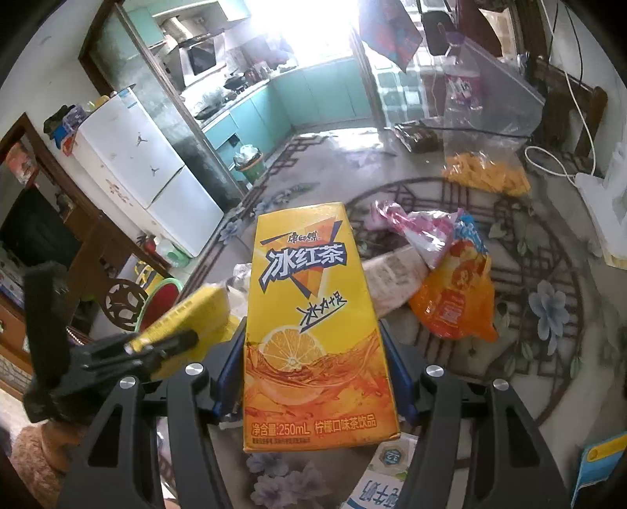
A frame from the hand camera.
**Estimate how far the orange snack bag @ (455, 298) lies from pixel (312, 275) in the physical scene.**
approximately 0.176 meters

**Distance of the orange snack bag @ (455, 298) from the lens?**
approximately 0.211 meters

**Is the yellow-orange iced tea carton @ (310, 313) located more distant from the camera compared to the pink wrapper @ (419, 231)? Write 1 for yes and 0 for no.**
0

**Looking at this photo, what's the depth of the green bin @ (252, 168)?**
approximately 1.890 meters

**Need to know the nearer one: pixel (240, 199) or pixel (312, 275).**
pixel (312, 275)

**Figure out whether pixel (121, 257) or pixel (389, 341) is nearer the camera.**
pixel (389, 341)

